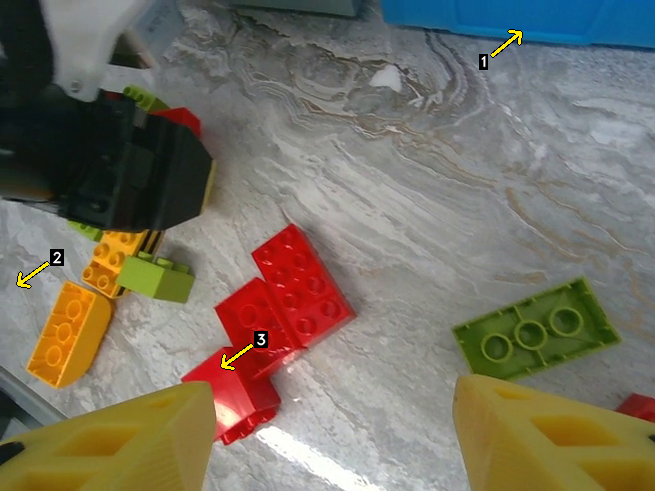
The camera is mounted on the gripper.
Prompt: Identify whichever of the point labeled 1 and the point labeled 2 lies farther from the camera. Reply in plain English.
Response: I'd go with the point labeled 2.

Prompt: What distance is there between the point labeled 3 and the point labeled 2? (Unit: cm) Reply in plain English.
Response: They're about 21.8 cm apart.

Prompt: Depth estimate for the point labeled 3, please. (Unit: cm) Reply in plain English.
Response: Roughly 21.0 cm.

